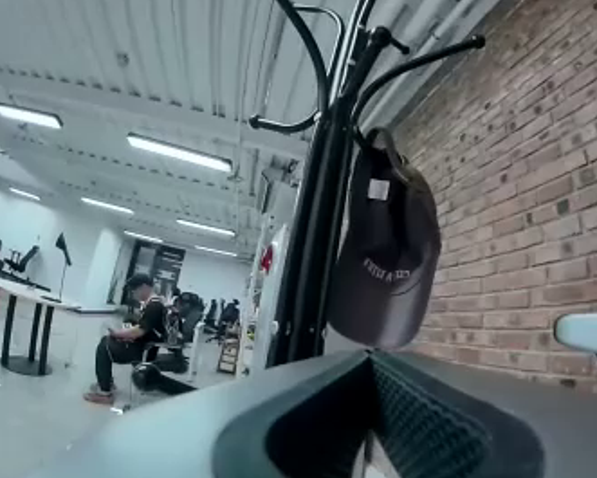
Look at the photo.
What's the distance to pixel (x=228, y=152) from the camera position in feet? About 11.3 ft from the camera.
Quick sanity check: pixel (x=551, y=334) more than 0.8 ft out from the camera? yes
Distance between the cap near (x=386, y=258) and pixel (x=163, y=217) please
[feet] Approximately 14.5 ft.
